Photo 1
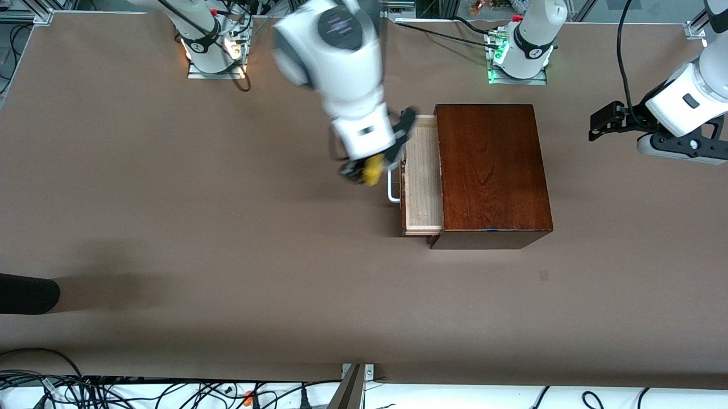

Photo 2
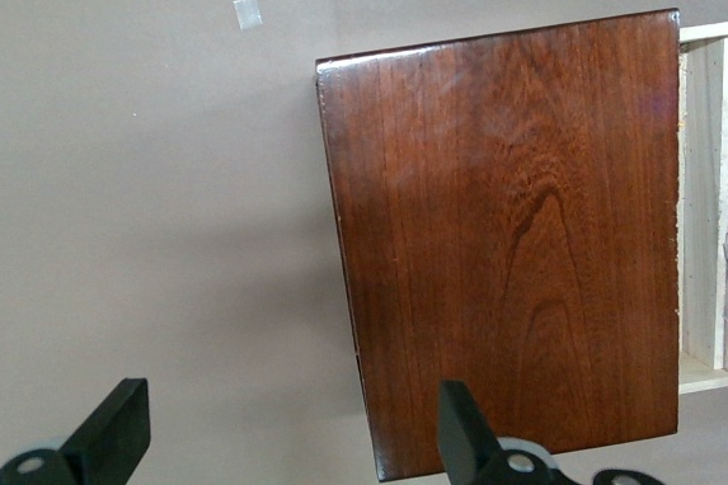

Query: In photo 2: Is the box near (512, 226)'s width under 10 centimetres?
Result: no
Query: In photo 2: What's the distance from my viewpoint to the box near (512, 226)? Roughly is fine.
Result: 37 centimetres
